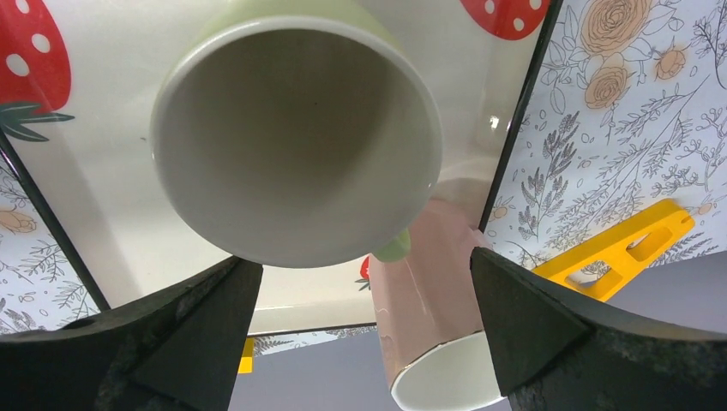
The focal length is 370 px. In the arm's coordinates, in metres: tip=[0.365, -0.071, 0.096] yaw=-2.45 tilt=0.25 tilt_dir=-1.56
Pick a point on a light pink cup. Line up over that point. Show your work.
Light pink cup: pixel (435, 348)
Going straight down, the gripper lands at: (341, 146)
Offset right in the picture ≈ 0.025 m
Offset up in the picture ≈ -0.037 m
Picture right, in the arm's axes = (cos(yaw), sin(yaw)) = (cos(-2.45), sin(-2.45)) = (-0.770, -0.638)
Picture up, in the arm's axes = (-sin(yaw), cos(yaw)) = (0.638, -0.770)
Move = offset right * picture right + offset up * picture up = 0.025 * (-0.770, -0.638) + (-0.037) * (0.638, -0.770) = (-0.043, 0.013) m
Target = tip + move = (0.365, -0.071) + (-0.043, 0.013) = (0.322, -0.058) m
Length of the move = sqrt((-0.043)^2 + 0.013^2) = 0.045 m
Lined up to begin with (within 0.02 m)? 0.045 >= 0.02, so no
